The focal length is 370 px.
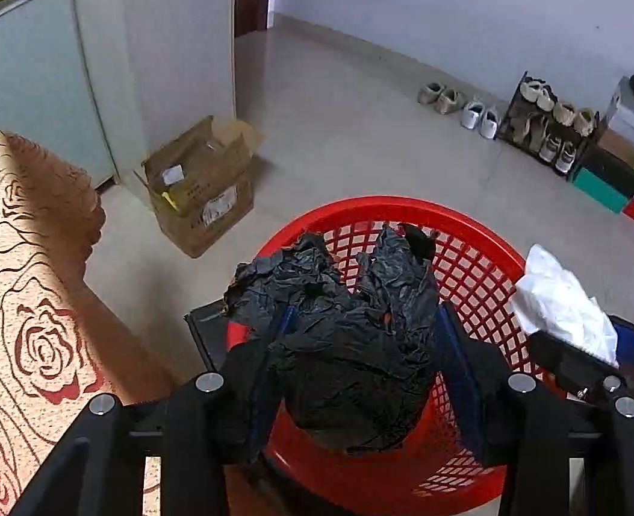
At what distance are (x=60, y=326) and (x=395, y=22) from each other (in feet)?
6.369

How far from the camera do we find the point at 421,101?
5.097 ft

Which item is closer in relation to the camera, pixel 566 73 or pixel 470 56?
pixel 566 73

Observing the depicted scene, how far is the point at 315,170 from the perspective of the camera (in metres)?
1.237

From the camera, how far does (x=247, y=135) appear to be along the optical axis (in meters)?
0.941

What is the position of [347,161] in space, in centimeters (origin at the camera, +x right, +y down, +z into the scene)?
(10.6, -33.8, 127.7)

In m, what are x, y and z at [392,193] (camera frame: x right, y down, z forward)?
(0.249, -0.215, 1.205)

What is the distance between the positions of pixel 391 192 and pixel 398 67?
939mm

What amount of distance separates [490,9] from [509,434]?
1.785 metres

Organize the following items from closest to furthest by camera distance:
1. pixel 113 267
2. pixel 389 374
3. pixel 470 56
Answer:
1. pixel 389 374
2. pixel 113 267
3. pixel 470 56

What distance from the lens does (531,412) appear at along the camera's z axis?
6.1cm

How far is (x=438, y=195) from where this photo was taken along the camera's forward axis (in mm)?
1215

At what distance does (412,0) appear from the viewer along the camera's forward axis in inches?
56.45

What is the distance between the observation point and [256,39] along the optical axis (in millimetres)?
1846

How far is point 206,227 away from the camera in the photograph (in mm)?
978

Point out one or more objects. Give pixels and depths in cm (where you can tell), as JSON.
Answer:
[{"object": "open cardboard box", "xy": [200, 188], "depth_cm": 88.2}, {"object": "red mesh basket", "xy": [381, 204]}, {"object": "crumpled black plastic bag", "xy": [351, 364], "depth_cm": 9.2}]

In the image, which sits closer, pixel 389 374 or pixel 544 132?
pixel 389 374

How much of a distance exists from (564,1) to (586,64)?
0.991 feet
